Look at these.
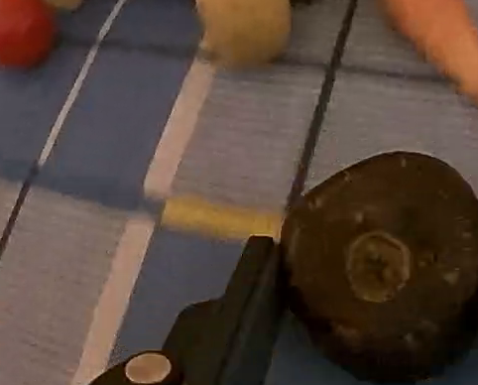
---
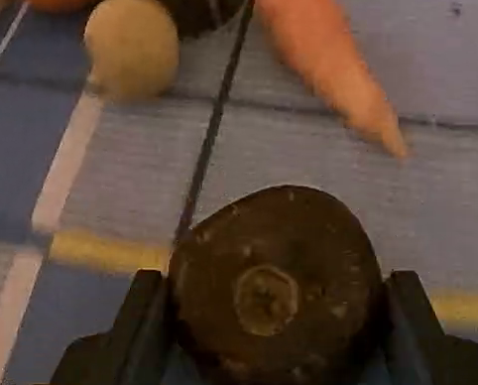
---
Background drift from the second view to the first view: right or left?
right
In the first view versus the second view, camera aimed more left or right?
left
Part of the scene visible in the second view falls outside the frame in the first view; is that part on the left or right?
right
